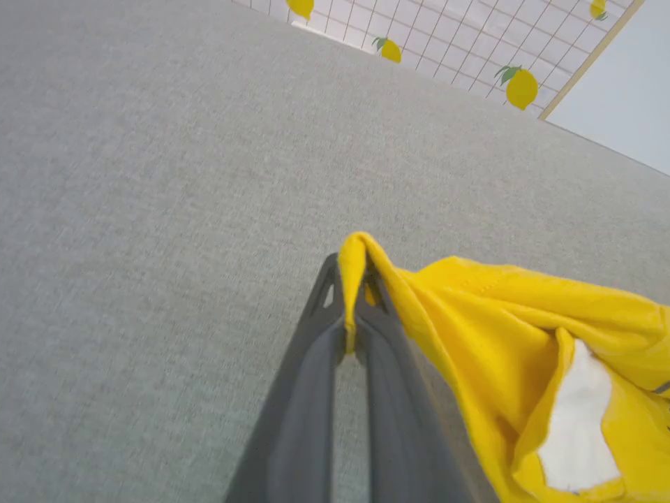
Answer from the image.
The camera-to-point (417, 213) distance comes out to 25 centimetres.
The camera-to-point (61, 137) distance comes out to 21 centimetres.
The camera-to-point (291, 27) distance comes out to 36 centimetres.
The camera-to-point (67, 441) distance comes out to 14 centimetres.
